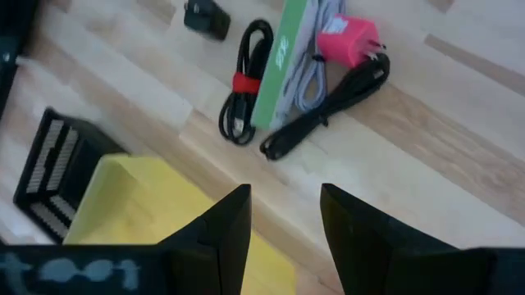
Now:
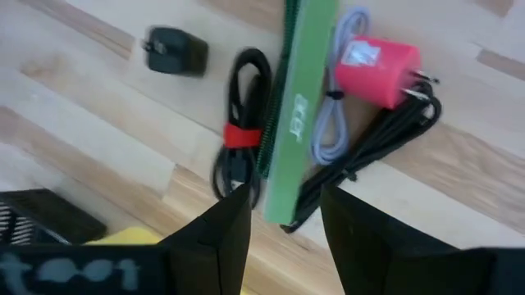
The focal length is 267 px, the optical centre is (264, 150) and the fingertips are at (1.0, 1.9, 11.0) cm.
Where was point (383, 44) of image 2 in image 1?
[350, 19]
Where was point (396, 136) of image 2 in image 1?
[358, 91]
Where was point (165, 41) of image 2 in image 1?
[200, 5]
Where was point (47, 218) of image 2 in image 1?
[88, 135]
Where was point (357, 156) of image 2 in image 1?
[328, 105]
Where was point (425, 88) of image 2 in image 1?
[378, 52]
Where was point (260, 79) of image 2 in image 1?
[264, 42]
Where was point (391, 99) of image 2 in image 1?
[353, 60]
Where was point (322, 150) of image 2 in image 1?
[305, 101]
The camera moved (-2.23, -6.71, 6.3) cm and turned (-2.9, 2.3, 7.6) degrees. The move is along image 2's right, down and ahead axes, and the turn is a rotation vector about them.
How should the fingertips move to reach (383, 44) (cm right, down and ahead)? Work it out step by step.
In image 1: (350, 19)
Lens distortion: small
Without the rotation = (350, 19) rotated by (2.9, -2.3, -7.6) degrees = (321, -6)
Shift in x = 321 - 383 = -62 px
Pixels from centre = 321 - 264 = 57 px
Depth = (focal length * move right - pixels from centre * move ahead) / shift = (267 * (-2.23) - 57 * 6.3) / (-62) = (-595.41 - 359.1) / (-62) = -954.51 / (-62) = 15.4 cm
Right of the camera ≈ 7.0 cm
Down from the camera ≈ -6.2 cm
From the fingertips = (right, down, depth) - fingertips = (7.0, -6.2, 15.4) - (1.0, 1.9, 11.0) = (6.0, -8.1, 4.4) cm
Would closing now pinch that exact spot? no
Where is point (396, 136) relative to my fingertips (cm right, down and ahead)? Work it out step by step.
In image 1: (358, 91)
Lens distortion: small
Without the rotation = (358, 91) rotated by (2.9, -2.3, -7.6) degrees = (338, 66)
Shift in y = 66 - 136 = -70 px
Pixels from centre = 66 - 150 = -84 px
Depth = (focal length * move down - pixels from centre * move ahead) / shift = (267 * (-6.71) - (-84) * 6.3) / (-70) = (-1791.57 - (-529.2)) / (-70) = -1262.37 / (-70) = 18.0 cm
Right of the camera = (x - centre x) * depth / focal length = (396 - 264) * 18.0 / 267 = 8.9 cm
Down from the camera = (y - centre y) * depth / focal length = (136 - 150) * 18.0 / 267 = -0.9 cm
From the fingertips = (right, down, depth) - fingertips = (8.9, -0.9, 18.0) - (1.0, 1.9, 11.0) = (7.9, -2.8, 7.0) cm
Would closing now pinch that exact spot? no
